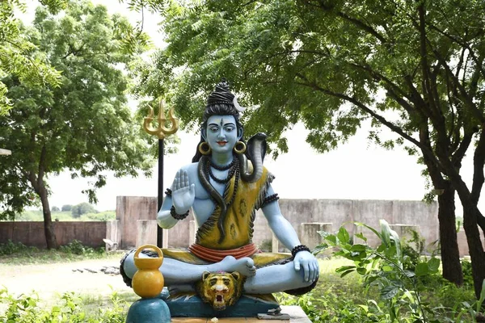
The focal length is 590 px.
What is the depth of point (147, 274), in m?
3.549
